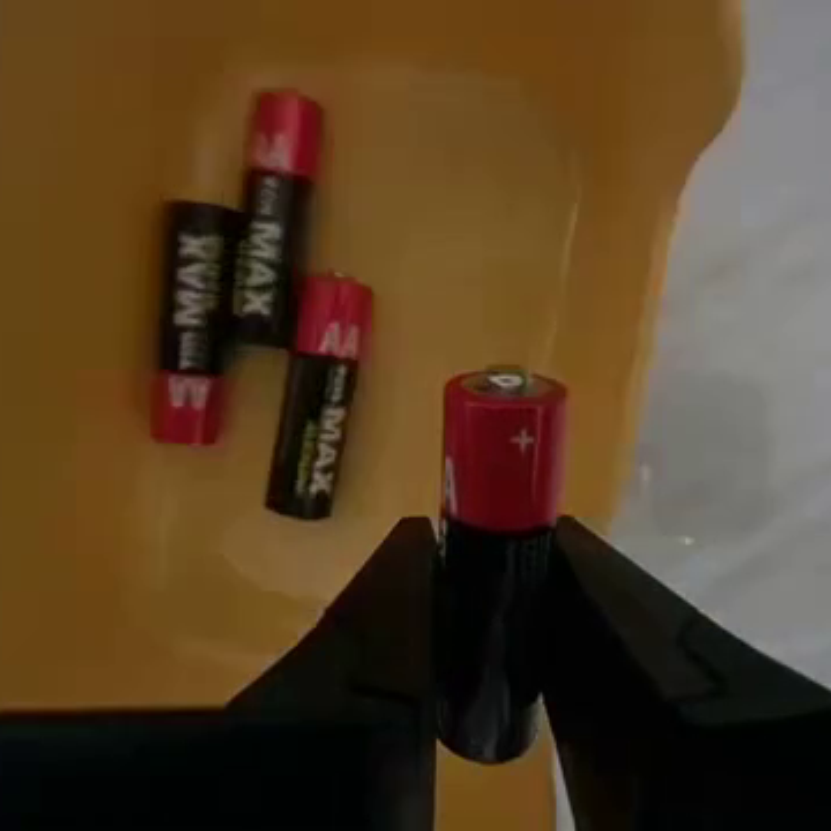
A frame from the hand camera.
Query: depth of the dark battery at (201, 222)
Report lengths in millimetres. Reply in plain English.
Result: The depth of the dark battery at (201, 222) is 151mm.
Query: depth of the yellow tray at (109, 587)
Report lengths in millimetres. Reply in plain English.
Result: The depth of the yellow tray at (109, 587) is 165mm.
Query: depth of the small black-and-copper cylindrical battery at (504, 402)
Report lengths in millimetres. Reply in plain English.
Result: The depth of the small black-and-copper cylindrical battery at (504, 402) is 79mm.
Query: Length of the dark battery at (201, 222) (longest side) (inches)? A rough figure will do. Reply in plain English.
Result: From one end to the other, the dark battery at (201, 222) is roughly 2in.
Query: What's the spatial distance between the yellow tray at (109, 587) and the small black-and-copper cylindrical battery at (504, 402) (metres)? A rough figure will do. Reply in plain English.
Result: Measured in 3D, the distance from the yellow tray at (109, 587) to the small black-and-copper cylindrical battery at (504, 402) is 0.12m.
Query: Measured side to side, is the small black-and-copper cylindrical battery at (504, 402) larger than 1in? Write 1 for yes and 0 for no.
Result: 0
